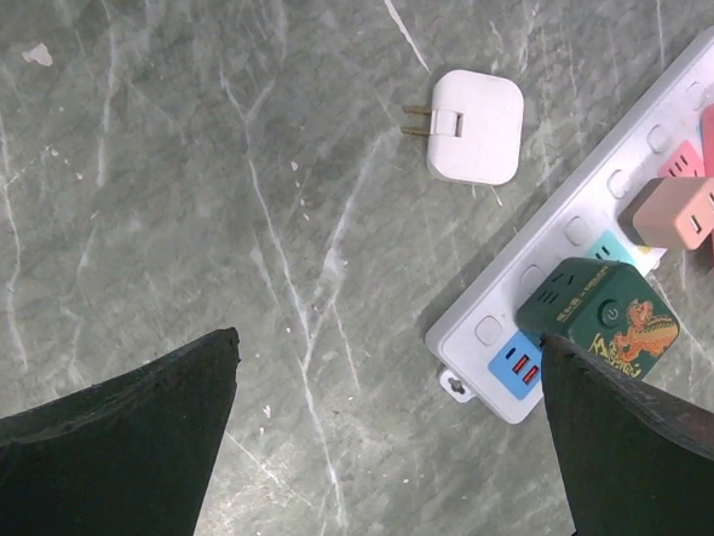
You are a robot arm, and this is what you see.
If the picture were flipped upside down, would the orange dragon be above the brown USB adapter?
Options: no | yes
Answer:
yes
If you crop this photo from the bottom edge upward, is the brown USB adapter the last of the two to be cut away, compared with the orange dragon?
Options: no | yes
Answer:
yes
To get the orange dragon more centred, should the arm rotate the camera a bit right?
Options: no | yes
Answer:
yes
